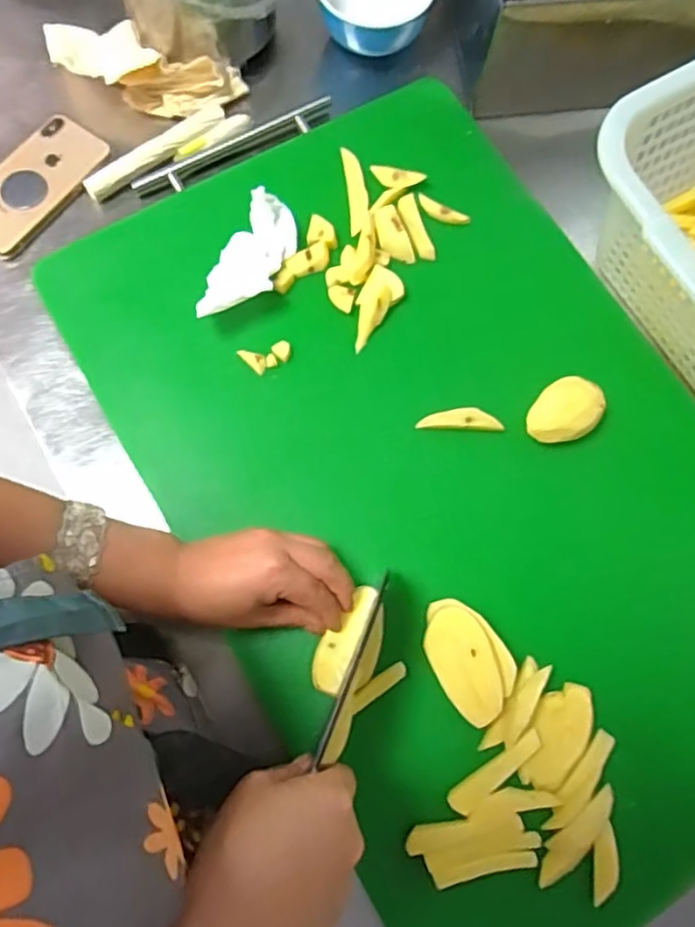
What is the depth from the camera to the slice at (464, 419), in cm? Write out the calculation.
Edges: (415, 425), (504, 427)
Actual size parallel to the image plane ≈ 7.1 cm
Size in the image = √((504 - 415)² + (427 - 425)²) = 89 px
Focal length ≈ 650 px
Distance = focal length · actual size / size in the image = 650 · 7.1 / 89 = 51.9 cm
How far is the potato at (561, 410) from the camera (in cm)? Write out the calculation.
Edges: (528, 411), (605, 411)
Actual size parallel to the image plane ≈ 6.1 cm
Size in the image = 605 - 528 = 77 px
Distance = focal length · actual size / size in the image = 650 · 6.1 / 77 = 51.5 cm
